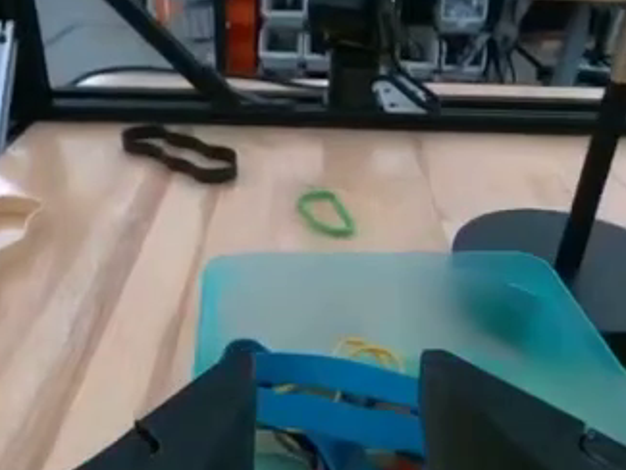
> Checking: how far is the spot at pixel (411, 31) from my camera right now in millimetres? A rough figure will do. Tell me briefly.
2278 millimeters or so.
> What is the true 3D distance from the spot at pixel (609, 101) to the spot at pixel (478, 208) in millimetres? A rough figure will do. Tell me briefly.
approx 187 millimeters
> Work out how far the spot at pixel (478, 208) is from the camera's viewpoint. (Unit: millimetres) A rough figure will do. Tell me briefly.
544 millimeters or so.
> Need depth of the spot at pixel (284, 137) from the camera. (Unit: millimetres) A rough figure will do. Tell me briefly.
It's about 672 millimeters away.
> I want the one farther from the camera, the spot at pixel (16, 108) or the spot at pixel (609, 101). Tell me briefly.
Farther: the spot at pixel (16, 108)
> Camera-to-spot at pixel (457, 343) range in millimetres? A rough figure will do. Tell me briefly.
The depth is 375 millimeters.
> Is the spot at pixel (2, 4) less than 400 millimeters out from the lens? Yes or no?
no
